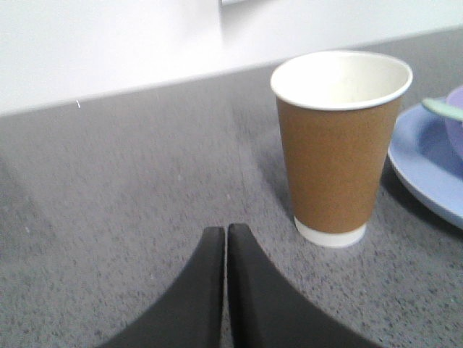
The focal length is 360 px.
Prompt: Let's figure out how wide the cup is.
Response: Around 0.072 m

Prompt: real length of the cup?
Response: Around 0.146 m

